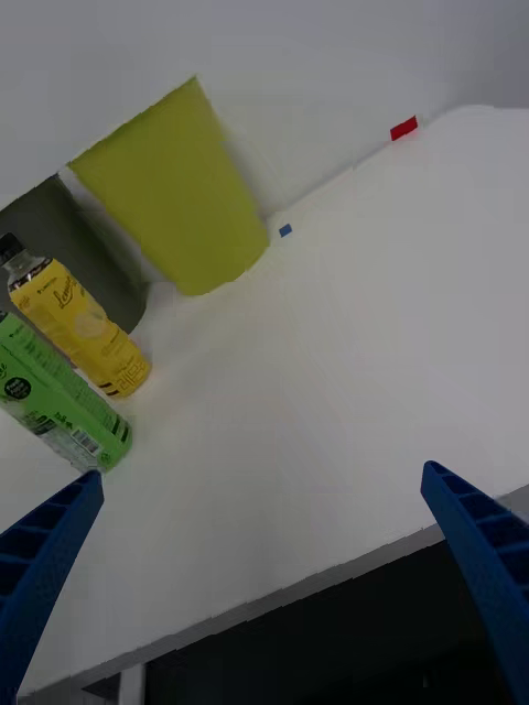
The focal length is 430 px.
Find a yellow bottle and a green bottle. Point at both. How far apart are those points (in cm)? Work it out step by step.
Yellow bottle: at (49, 294), depth ≈ 42.8 cm
Green bottle: at (33, 382), depth ≈ 35.0 cm
Difference across the image ≈ 8.6 cm
Depth difference = 42.8 - 35.0 = 7.8 cm
Straight-line distance = √(difference across the image² + depth difference²) = √(8.6² + 7.8²) = 11.6 cm
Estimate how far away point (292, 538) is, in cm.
25.9
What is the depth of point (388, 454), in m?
0.269
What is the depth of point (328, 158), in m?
0.700
